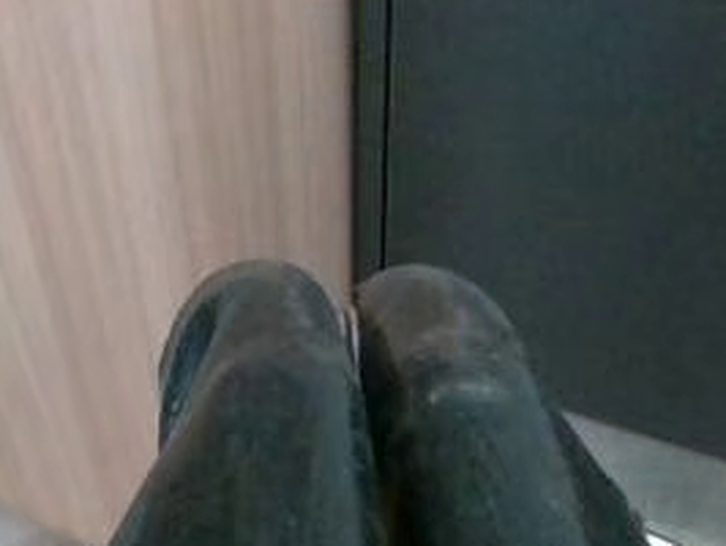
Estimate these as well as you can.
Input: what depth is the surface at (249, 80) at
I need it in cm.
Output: 53.9 cm
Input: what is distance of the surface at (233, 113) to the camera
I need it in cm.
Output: 53.3 cm
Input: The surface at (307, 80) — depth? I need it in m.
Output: 0.599 m
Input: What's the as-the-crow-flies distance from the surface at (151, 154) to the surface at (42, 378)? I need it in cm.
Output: 23.9 cm
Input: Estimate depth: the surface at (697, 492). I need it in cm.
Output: 98.3 cm
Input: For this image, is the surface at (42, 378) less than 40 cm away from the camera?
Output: nope
